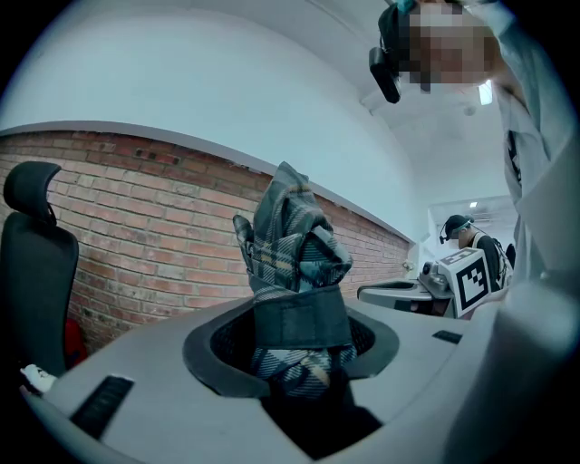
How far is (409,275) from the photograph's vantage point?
1491mm

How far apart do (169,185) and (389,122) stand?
2805 mm

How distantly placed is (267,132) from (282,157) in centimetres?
13.7

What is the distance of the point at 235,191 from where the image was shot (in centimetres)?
62.0

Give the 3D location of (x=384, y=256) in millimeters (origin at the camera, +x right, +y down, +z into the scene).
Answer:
(1110, 290, 1411)

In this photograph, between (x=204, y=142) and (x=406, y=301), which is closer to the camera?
(x=406, y=301)

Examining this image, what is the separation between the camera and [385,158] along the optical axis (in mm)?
1242

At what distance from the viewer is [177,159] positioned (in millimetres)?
482

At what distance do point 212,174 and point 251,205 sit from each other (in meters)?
0.240

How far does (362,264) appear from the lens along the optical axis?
1148 mm

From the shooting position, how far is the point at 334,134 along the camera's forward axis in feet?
2.607

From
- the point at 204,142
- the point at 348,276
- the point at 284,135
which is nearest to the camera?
the point at 204,142

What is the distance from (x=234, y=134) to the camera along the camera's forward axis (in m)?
0.476

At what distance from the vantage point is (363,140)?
1010 millimetres

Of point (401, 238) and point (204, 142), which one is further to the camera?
point (401, 238)

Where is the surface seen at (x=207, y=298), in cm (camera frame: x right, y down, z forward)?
(-37.6, 30.4, 53.7)

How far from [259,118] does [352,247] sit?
1.076 metres
